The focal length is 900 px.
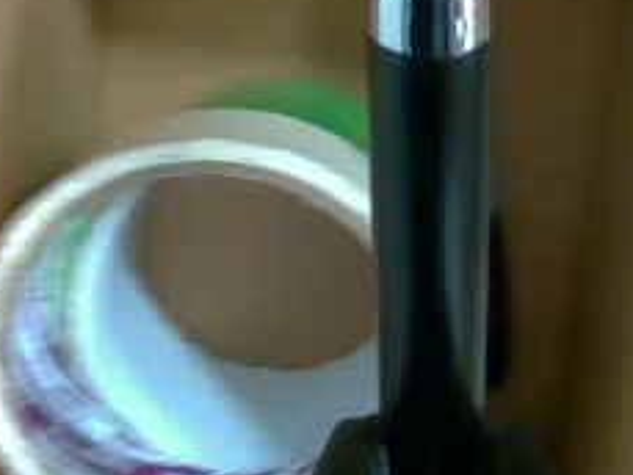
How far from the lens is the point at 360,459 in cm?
8.4

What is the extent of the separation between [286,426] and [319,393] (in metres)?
0.02

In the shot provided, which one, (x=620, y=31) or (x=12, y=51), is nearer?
(x=12, y=51)

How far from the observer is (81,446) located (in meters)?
0.20

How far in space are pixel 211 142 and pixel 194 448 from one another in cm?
8.6

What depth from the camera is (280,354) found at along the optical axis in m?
0.26

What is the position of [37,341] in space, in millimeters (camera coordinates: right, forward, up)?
(-55, 193, -20)

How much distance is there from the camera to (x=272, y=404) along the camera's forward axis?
0.24 m

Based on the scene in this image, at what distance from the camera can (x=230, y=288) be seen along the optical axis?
0.25 metres

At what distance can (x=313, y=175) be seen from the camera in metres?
0.16

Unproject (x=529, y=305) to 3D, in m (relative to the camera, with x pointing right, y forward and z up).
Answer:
(0.059, 0.245, -0.019)

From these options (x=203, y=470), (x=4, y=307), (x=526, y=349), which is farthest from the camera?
(x=526, y=349)

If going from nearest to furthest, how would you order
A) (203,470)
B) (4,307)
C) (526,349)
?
(4,307) < (203,470) < (526,349)

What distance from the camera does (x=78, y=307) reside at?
8.12 inches

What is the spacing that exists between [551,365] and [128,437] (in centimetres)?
11.4

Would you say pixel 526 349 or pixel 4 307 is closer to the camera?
pixel 4 307

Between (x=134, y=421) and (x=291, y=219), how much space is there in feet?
0.21

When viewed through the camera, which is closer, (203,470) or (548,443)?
(203,470)

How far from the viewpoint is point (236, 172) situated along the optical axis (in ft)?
0.54

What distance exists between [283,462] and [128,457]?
0.03m

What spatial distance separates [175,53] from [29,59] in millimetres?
43

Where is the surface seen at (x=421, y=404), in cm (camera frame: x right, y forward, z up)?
(1.0, 8.6, -1.6)

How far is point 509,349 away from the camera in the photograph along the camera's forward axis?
9.87 inches
